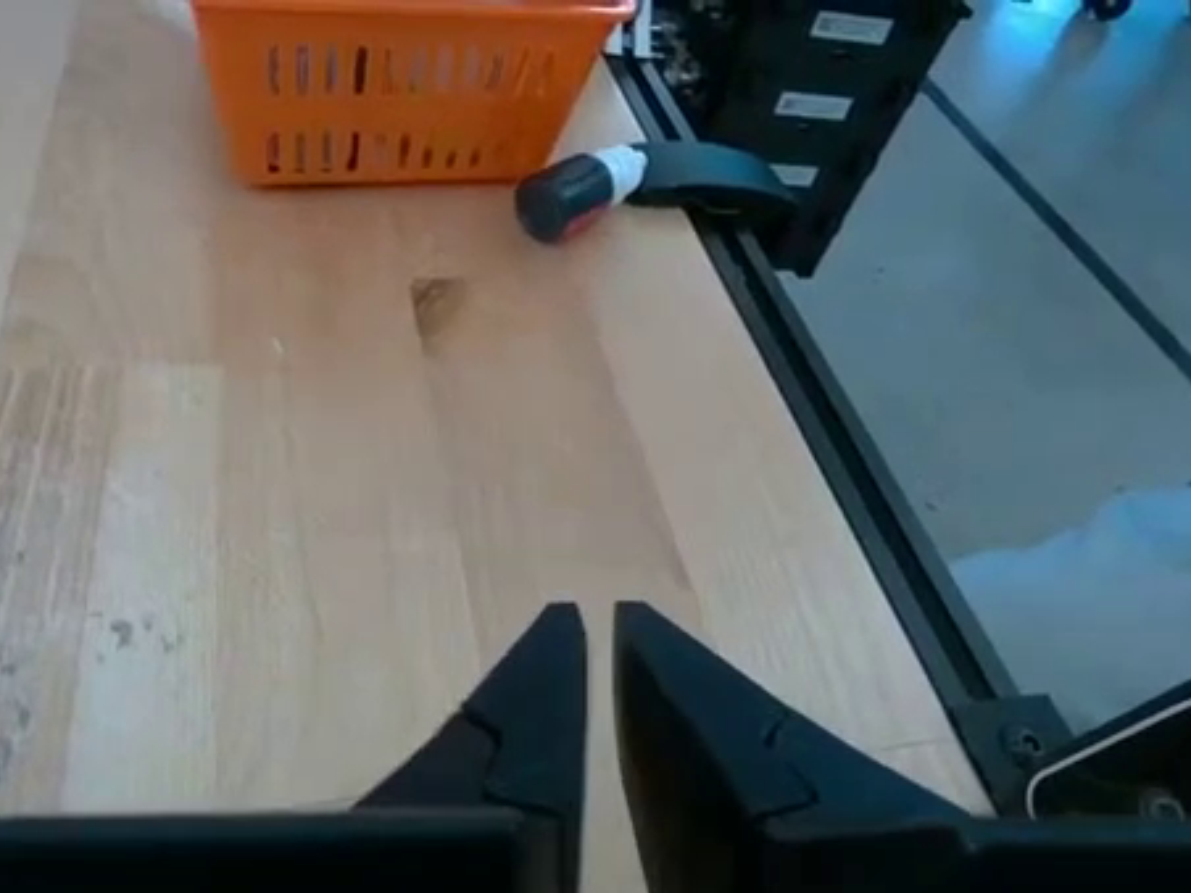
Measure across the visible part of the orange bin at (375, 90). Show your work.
True size ≈ 9.5 cm
Edges: (214, 92), (578, 92)
Apparent size = 578 - 214 = 364 px
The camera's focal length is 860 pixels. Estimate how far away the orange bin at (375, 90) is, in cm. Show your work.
Distance from the camera = focal length * true size / apparent size = 860 * 9.5 / 364 = 22.4 cm
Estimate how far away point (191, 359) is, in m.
0.194
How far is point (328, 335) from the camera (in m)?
0.207
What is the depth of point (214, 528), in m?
0.168
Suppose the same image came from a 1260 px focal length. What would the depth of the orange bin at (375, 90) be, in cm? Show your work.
Distance from the camera = focal length * true size / apparent size = 1260 * 9.5 / 364 = 32.9 cm
